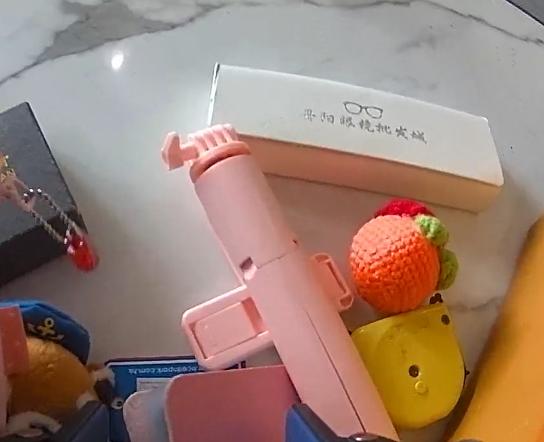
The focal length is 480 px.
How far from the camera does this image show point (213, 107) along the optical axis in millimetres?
229

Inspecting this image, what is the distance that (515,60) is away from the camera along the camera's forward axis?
13.85 inches

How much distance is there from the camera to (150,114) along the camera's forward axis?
259mm

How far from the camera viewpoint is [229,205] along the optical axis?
19.4cm

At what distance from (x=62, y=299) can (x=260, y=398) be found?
106 mm

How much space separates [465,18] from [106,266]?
1.131 ft

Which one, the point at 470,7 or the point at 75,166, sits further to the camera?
the point at 470,7

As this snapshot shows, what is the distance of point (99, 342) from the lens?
0.643ft

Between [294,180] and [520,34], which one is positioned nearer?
[294,180]

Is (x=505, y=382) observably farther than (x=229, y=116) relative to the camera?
No

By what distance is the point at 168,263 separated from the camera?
0.717 ft

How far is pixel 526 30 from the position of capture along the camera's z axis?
1.258 feet

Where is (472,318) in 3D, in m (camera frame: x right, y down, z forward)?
(0.104, 0.046, 0.233)

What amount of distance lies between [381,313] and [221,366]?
74mm

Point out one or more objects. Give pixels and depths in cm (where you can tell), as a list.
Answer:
- pink selfie stick (264, 275): 18.6 cm
- black box (36, 155): 19.7 cm
- yellow toy (414, 366): 19.6 cm
- white glasses box (356, 133)

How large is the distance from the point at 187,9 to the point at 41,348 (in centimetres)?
24.9

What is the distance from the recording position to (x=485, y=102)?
31.4cm

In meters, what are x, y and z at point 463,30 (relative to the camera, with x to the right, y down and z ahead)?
(0.158, -0.158, 0.355)
